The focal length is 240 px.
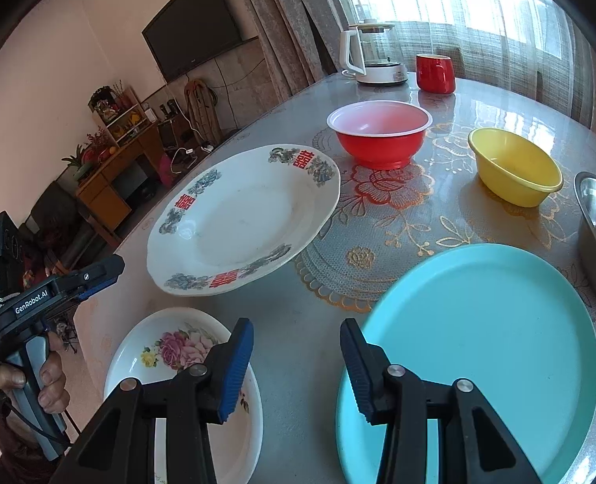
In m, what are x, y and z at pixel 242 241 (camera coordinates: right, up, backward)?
(-0.051, 0.000, -0.219)

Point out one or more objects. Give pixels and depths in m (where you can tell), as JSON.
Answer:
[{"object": "yellow bowl", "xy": [514, 170]}, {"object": "white kettle", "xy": [374, 52]}, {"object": "flowered plate", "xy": [176, 351], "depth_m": 0.160}, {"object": "teal plate", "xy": [479, 358], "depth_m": 0.104}, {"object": "large plate", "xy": [243, 217], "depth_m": 0.243}, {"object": "red mug", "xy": [435, 74], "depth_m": 0.346}]

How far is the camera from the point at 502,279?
12.9 centimetres

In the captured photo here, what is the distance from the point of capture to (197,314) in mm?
152

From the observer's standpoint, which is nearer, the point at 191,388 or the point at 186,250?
the point at 191,388

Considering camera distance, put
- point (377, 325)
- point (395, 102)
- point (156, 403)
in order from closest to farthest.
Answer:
1. point (156, 403)
2. point (377, 325)
3. point (395, 102)

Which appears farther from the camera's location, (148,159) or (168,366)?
(148,159)

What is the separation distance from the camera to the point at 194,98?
4.934 ft

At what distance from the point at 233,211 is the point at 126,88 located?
3.07 meters

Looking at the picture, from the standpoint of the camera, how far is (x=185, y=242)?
9.14 inches

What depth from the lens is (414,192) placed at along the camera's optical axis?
0.700 ft

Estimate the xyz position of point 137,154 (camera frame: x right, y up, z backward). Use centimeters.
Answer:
(-166.7, 94.8, -201.5)

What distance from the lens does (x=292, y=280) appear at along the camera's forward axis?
18.6cm

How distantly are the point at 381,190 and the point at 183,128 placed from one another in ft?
7.00

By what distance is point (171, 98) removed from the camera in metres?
1.69

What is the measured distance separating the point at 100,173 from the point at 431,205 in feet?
8.78

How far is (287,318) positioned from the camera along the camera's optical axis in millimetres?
166

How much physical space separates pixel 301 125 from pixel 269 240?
275 millimetres
